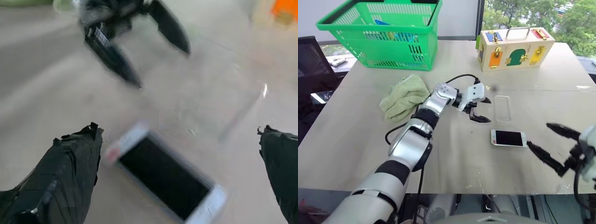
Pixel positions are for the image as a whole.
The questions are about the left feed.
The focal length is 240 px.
How far away from the viewer does point (43, 85) sit (cm)? Tell me briefly.

About 29.9 centimeters from the camera.

Give me the range from the camera to point (55, 67). (in cm) Tell me briefly.

Estimated at 31.9 centimeters.

how far point (43, 85) from point (150, 154)
(in cm) Tell me briefly.

That's roughly 16.2 centimeters.

